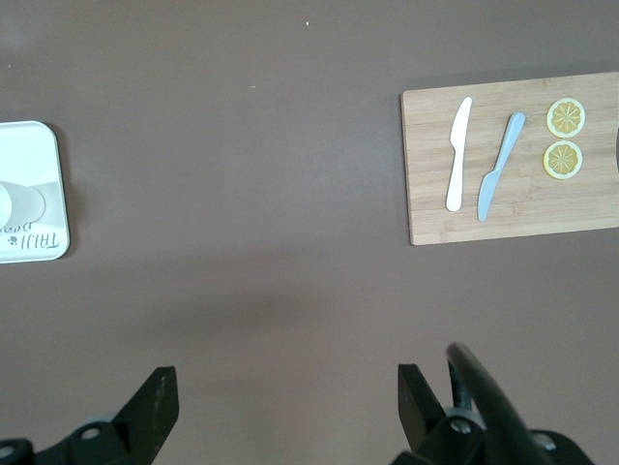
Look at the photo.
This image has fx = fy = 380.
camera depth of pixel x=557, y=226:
59.3cm
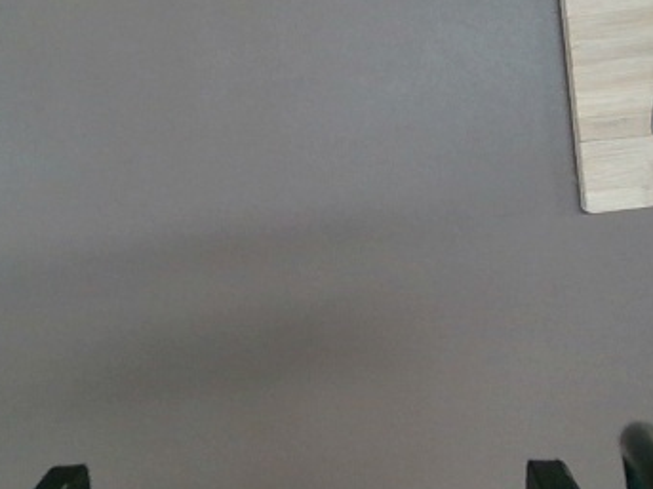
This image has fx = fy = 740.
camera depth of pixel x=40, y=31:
58.8cm
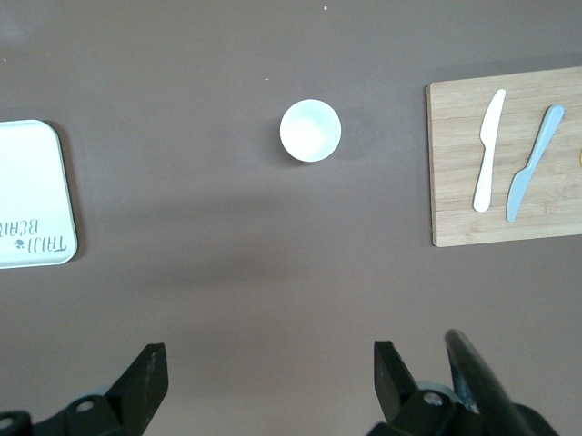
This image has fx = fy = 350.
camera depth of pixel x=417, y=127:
51.4cm
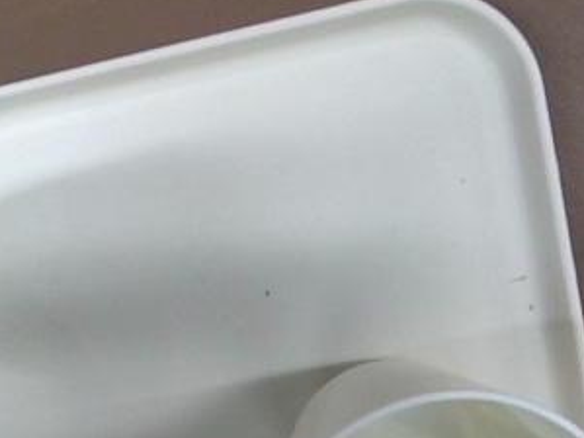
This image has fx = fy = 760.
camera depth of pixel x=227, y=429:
23.2cm
